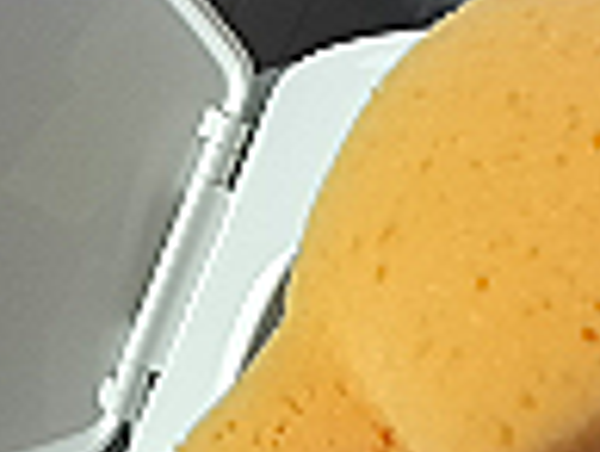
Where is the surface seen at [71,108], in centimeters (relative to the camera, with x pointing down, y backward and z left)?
(-6.4, -31.6, 12.2)

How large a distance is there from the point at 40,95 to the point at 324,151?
152 millimetres

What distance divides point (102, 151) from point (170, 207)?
0.051 meters

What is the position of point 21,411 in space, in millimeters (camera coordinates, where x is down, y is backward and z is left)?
(116, -357, 171)

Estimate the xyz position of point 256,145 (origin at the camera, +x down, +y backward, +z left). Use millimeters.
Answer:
(-48, -335, 25)

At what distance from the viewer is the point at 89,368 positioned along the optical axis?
365 mm

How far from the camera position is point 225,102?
1.142 ft

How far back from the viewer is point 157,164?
1.128ft

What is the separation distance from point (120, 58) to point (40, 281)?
0.137 m

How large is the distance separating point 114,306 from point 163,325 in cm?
3.3

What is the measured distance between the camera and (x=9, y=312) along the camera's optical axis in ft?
1.108

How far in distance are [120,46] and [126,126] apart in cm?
4.4

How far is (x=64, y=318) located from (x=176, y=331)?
66mm

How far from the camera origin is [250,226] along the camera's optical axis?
328mm

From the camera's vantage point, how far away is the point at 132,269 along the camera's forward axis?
1.172ft

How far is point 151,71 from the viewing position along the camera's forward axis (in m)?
0.325

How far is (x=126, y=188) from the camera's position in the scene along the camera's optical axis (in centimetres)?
34.1

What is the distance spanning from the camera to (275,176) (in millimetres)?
321
